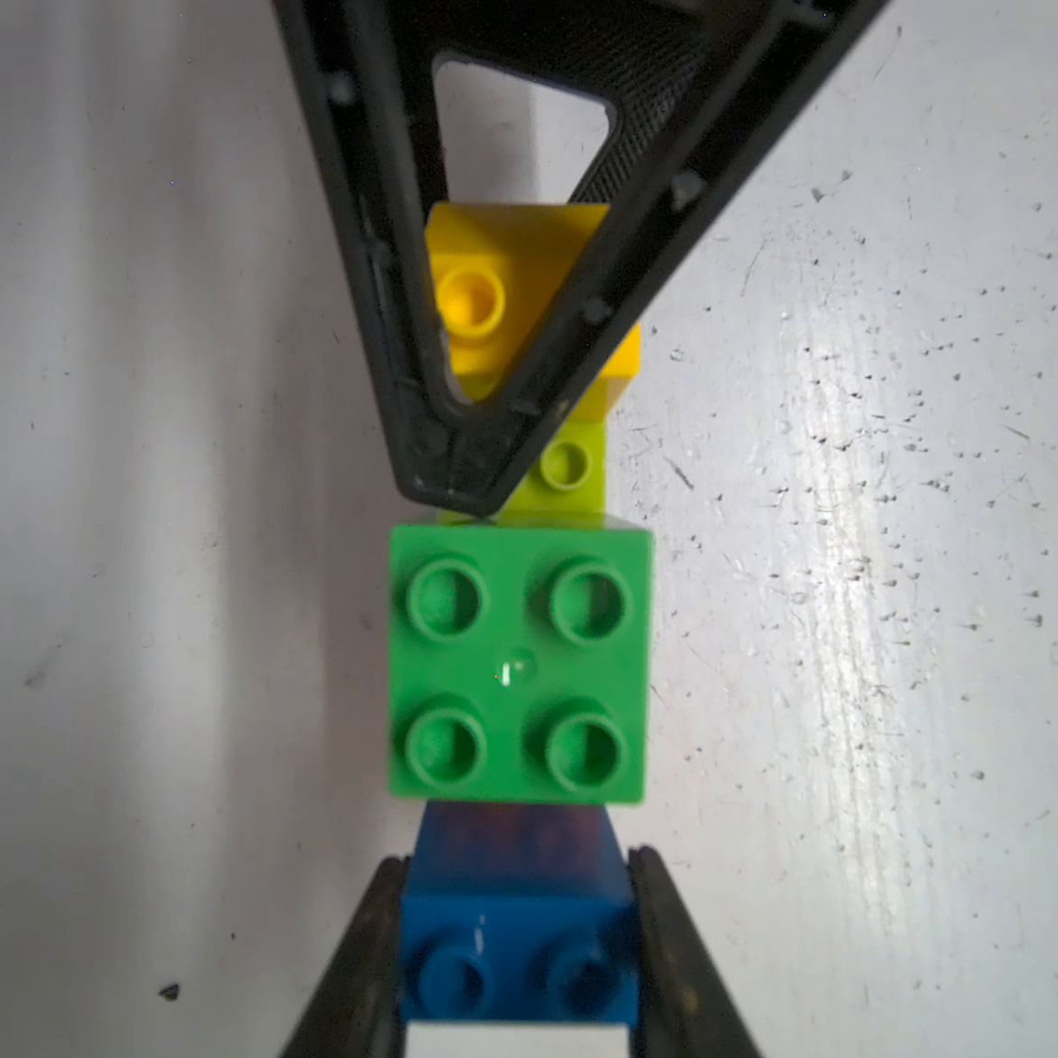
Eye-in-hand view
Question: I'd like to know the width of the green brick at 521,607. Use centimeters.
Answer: 3.3 cm

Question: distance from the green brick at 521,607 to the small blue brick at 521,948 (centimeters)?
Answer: 3.9 cm

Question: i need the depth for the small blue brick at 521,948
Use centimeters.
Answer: 7.4 cm

